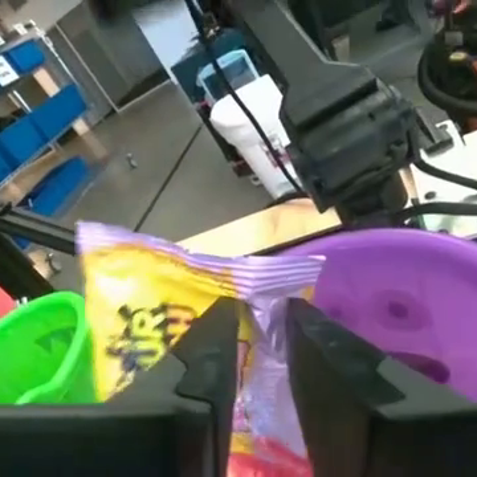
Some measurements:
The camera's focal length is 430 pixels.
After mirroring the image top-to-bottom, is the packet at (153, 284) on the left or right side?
Left.

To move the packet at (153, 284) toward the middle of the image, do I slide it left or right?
Right.

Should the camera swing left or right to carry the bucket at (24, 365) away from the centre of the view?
Right.

